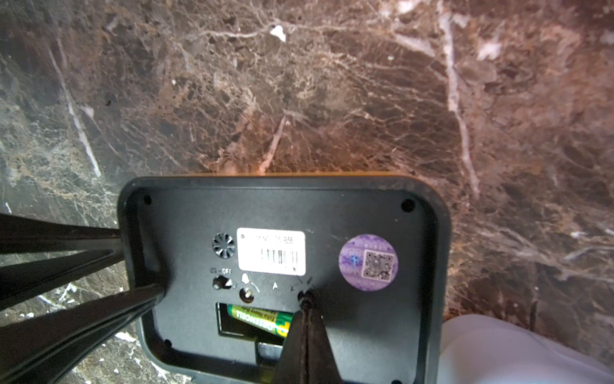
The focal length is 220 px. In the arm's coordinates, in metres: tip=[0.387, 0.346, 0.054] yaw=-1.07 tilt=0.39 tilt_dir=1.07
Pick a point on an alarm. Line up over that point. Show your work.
Alarm: pixel (332, 212)
Spot straight below the gripper: (319, 276)
Gap right in the picture ≈ 0.011 m
Gap up in the picture ≈ 0.045 m
Picture right, in the arm's axes = (cos(yaw), sin(yaw)) = (cos(-1.07), sin(-1.07)) = (0.480, -0.877)
Picture up, in the arm's axes = (-sin(yaw), cos(yaw)) = (0.877, 0.480)
Move = gap right × picture right + gap up × picture up = 0.011 × (0.480, -0.877) + 0.045 × (0.877, 0.480) = (0.045, 0.012) m
Target = tip + move = (0.387, 0.346) + (0.045, 0.012) = (0.432, 0.358) m
Distance to move = √(0.045² + 0.012²) = 0.047 m
Lined up before the move (within 0.02 m)? 0.047 ≥ 0.02, so no
